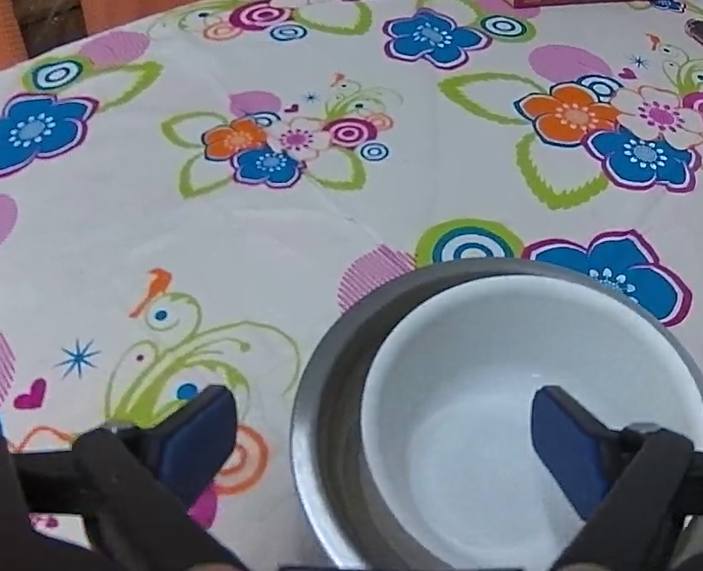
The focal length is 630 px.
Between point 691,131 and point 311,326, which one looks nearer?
point 311,326

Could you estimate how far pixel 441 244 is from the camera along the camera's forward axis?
31.0cm

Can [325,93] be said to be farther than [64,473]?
Yes

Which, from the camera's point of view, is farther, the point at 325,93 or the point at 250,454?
the point at 325,93

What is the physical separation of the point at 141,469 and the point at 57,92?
0.388 m

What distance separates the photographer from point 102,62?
1.385ft

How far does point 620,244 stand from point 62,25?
3.366 ft

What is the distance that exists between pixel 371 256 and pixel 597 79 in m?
0.241

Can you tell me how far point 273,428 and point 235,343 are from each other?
4.5cm

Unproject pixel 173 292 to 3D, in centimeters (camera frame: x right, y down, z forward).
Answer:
(-8.4, 0.4, 28.9)

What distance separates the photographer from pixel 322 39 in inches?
17.28

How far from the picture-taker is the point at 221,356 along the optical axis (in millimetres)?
267

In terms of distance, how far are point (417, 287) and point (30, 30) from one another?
3.322 ft

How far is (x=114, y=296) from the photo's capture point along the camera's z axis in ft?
0.939

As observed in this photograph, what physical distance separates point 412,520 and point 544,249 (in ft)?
0.579

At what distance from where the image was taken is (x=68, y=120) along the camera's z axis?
374 mm

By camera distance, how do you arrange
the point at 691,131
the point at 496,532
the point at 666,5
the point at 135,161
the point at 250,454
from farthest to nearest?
the point at 666,5 → the point at 691,131 → the point at 135,161 → the point at 250,454 → the point at 496,532

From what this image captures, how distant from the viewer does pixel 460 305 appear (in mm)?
224

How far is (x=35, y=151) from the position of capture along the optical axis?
355 mm

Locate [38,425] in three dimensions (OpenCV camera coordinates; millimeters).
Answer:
(-134, 61, 242)

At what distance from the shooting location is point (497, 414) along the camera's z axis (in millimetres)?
237

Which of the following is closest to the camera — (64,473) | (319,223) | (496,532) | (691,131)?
(64,473)

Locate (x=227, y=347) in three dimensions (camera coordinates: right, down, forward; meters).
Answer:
(-0.054, 0.027, 0.271)
